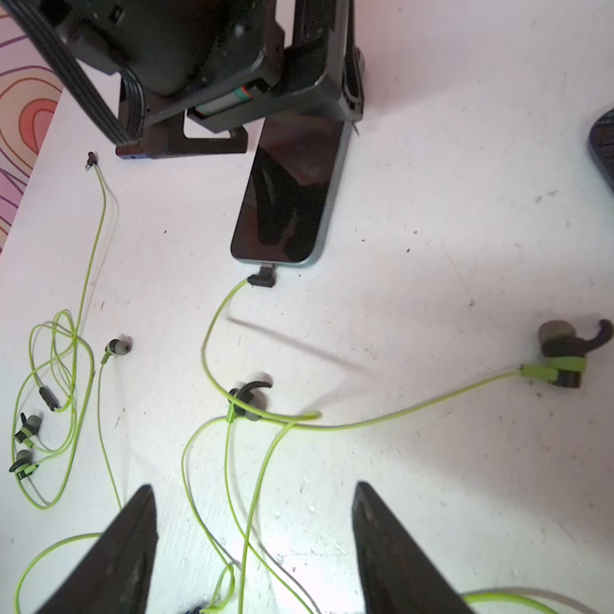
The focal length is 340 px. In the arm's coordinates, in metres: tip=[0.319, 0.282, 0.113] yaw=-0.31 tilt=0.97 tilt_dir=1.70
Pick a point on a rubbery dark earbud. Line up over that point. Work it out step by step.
Rubbery dark earbud: pixel (249, 395)
Spot straight below the gripper: (362, 480)
Gap right in the picture ≈ -0.064 m
Gap up in the picture ≈ 0.042 m
Picture right, in the arm's axes = (cos(yaw), sin(yaw)) = (cos(-0.31), sin(-0.31)) = (0.952, -0.305)
Picture up, in the arm's axes = (-sin(yaw), cos(yaw)) = (0.305, 0.952)
Move = gap right × picture right + gap up × picture up = -0.064 × (0.952, -0.305) + 0.042 × (0.305, 0.952) = (-0.048, 0.060) m
Goal = tip + move = (0.319, 0.282) + (-0.048, 0.060) = (0.271, 0.342) m
Length of the move = √((-0.048)² + 0.060²) = 0.077 m
Already lined up (within 0.02 m)? 0.077 ≥ 0.02, so no
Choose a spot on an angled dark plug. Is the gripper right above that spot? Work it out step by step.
Angled dark plug: pixel (262, 280)
Spot straight below the gripper: (362, 480)
Gap right in the picture ≈ -0.055 m
Gap up in the picture ≈ 0.116 m
Picture right, in the arm's axes = (cos(yaw), sin(yaw)) = (cos(-0.31), sin(-0.31)) = (0.952, -0.305)
Picture up, in the arm's axes = (-sin(yaw), cos(yaw)) = (0.305, 0.952)
Move = gap right × picture right + gap up × picture up = -0.055 × (0.952, -0.305) + 0.116 × (0.305, 0.952) = (-0.017, 0.127) m
Goal = tip + move = (0.319, 0.282) + (-0.017, 0.127) = (0.302, 0.409) m
Length of the move = √((-0.017)² + 0.127²) = 0.128 m
Lined up (within 0.02 m)? 0.128 ≥ 0.02, so no
